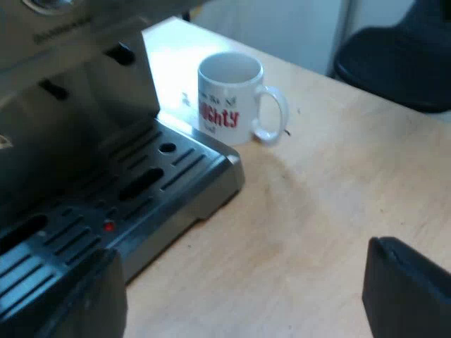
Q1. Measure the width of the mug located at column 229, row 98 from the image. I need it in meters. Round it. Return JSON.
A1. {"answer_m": 0.11}

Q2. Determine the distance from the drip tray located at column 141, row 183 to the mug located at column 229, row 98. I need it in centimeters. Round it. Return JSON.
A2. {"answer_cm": 15}

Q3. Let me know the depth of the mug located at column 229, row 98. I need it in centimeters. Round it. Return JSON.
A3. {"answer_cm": 50}

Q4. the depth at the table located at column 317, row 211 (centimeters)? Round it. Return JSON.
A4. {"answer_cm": 48}

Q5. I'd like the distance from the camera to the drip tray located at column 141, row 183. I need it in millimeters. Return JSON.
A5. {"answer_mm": 425}

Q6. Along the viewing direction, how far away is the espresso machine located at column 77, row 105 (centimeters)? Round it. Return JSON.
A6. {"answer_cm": 41}

